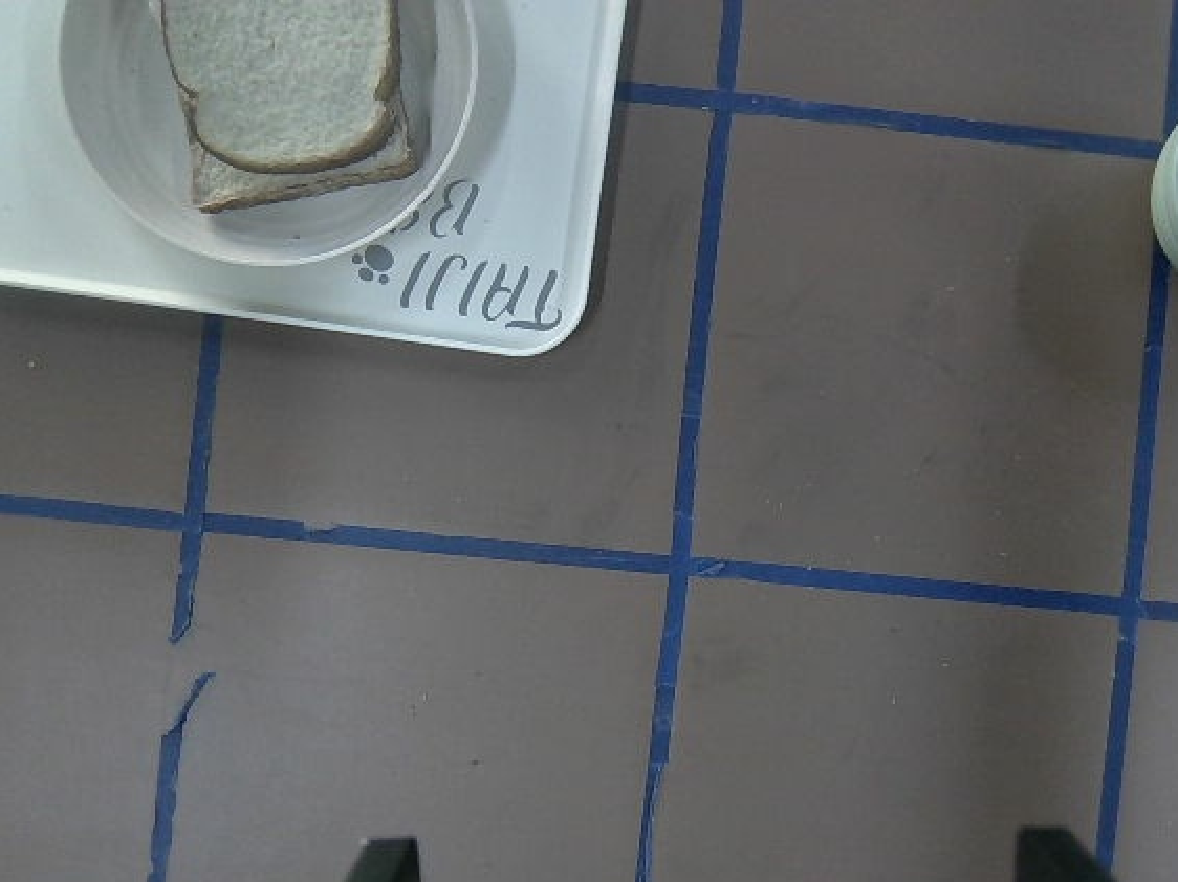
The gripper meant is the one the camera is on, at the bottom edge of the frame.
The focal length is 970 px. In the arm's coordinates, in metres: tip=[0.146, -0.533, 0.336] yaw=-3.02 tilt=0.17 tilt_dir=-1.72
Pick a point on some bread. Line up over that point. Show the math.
Bread: pixel (288, 82)
Where the gripper would land: (636, 654)
Gap right in the picture ≈ -0.157 m
Gap up in the picture ≈ 0.271 m
Picture right, in the arm's axes = (cos(yaw), sin(yaw)) = (cos(-3.02), sin(-3.02)) = (-0.993, -0.121)
Picture up, in the arm's axes = (-sin(yaw), cos(yaw)) = (0.121, -0.993)
Move = gap right · picture right + gap up · picture up = -0.157 · (-0.993, -0.121) + 0.271 · (0.121, -0.993) = (0.189, -0.250) m
New position = tip + move = (0.146, -0.533) + (0.189, -0.250) = (0.335, -0.783) m
Distance to move = √(0.189² + (-0.250)²) = 0.313 m
Lined up to begin with (within 0.02 m)? 0.313 ≥ 0.02, so no
